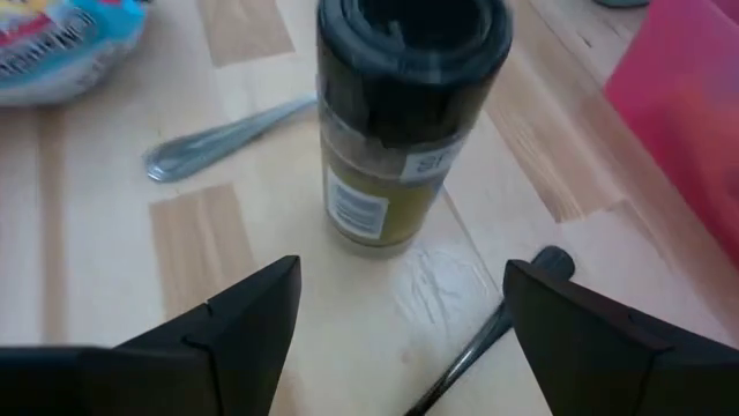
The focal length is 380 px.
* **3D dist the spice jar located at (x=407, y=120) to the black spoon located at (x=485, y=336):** 10.8 cm.
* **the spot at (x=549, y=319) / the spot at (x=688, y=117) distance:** 15.9 cm.
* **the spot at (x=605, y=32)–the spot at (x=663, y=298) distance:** 17.7 cm.
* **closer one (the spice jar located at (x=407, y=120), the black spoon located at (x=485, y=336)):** The spice jar.
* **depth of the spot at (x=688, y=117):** 17.6 cm.
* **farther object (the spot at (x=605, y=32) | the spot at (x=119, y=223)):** The spot at (x=605, y=32).
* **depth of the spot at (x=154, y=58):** 20.4 cm.
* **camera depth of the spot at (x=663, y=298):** 16.7 cm.
